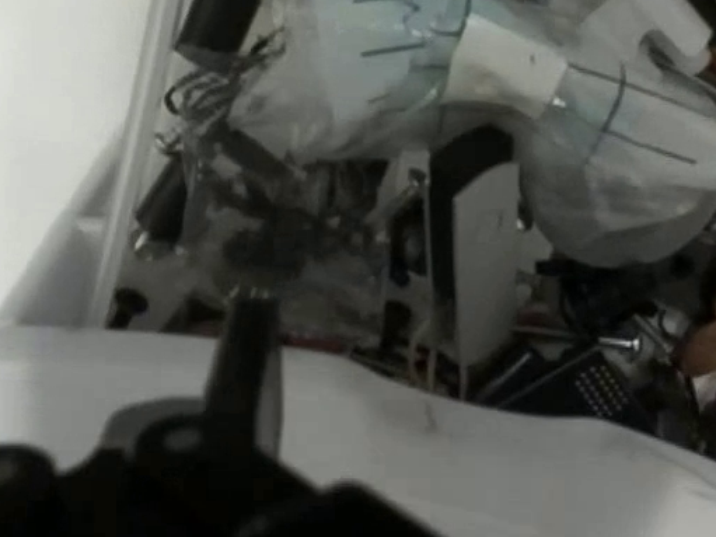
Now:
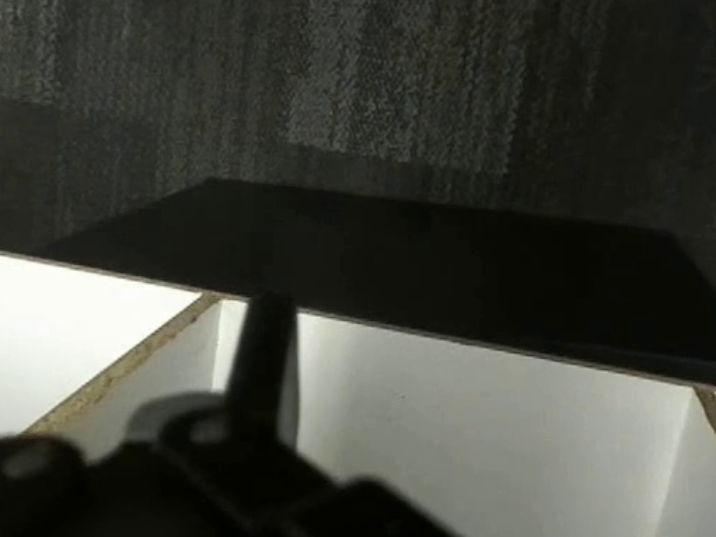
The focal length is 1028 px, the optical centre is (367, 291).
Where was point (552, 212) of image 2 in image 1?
out of view
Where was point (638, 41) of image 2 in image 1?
out of view
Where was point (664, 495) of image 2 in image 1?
hidden
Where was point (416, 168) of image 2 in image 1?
out of view
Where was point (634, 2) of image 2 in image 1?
out of view
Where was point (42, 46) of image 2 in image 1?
out of view
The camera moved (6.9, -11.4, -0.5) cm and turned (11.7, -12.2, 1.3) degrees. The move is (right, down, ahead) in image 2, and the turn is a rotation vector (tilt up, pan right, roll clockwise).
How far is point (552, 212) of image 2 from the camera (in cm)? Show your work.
Same point in image 1: out of view, so can't triangulate
Depth ≈ 109.3 cm
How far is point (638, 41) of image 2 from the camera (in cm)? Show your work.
Same point in image 1: out of view, so can't triangulate
Depth ≈ 104.1 cm
